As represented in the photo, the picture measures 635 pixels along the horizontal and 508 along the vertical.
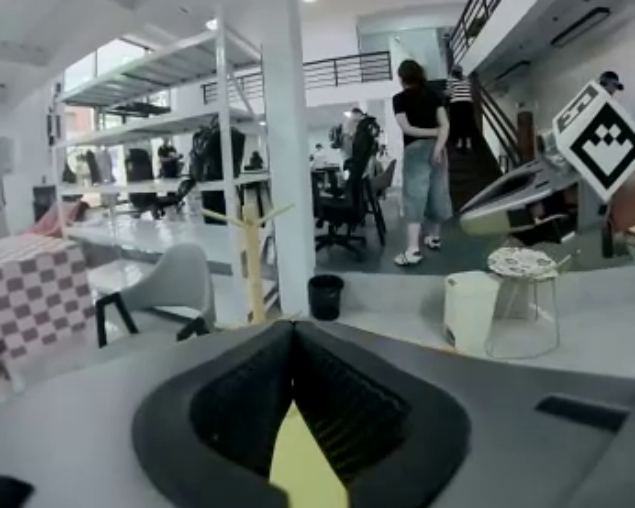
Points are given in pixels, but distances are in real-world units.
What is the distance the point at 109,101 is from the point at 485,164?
5.067m

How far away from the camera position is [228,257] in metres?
1.567

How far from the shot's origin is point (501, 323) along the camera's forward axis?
180.7 centimetres

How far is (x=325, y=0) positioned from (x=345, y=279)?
7.092 meters

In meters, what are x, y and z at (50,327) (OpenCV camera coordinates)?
(-1.346, 0.470, 1.095)

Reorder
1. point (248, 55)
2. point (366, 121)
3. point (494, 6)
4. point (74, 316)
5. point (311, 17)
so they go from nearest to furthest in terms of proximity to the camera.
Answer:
point (74, 316) < point (248, 55) < point (366, 121) < point (494, 6) < point (311, 17)

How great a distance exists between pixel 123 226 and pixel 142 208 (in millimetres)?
913

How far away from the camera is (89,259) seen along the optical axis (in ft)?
9.149

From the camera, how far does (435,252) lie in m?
2.363

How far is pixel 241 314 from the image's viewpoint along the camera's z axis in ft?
5.406

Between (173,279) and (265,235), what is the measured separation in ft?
2.810

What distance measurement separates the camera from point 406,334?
1.859 meters

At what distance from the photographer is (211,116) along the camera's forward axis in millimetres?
1353

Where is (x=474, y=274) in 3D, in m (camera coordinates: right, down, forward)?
(0.944, 0.152, 1.616)

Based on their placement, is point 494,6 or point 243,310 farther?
point 494,6

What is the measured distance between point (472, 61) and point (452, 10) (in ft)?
8.767

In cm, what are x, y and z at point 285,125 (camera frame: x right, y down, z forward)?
(-19.8, -81.1, 161.4)

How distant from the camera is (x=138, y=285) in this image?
3.589ft

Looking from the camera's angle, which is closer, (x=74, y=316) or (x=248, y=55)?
(x=74, y=316)

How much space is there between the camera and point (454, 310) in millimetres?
1585

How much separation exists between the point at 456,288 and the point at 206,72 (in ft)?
7.376

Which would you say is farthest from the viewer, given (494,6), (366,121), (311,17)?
(311,17)

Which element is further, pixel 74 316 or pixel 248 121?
pixel 248 121
